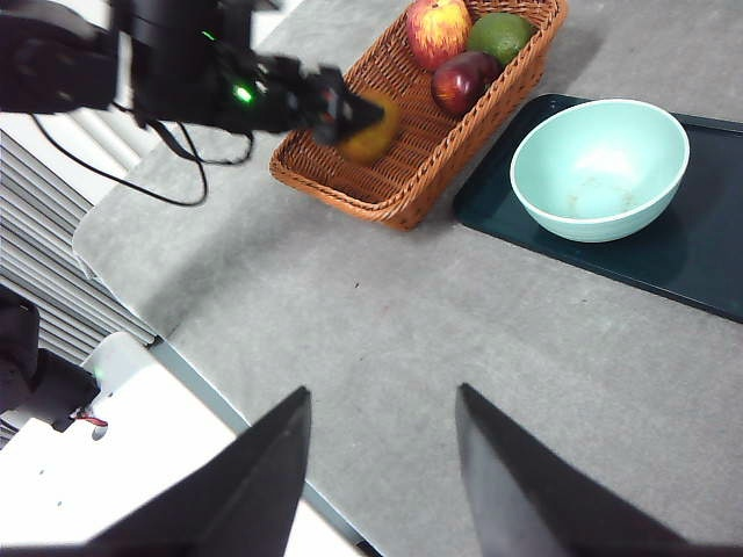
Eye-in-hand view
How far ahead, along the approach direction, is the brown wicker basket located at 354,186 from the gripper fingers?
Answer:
roughly 43.9 cm
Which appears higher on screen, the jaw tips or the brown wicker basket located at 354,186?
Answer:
the brown wicker basket located at 354,186
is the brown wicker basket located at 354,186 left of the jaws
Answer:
yes
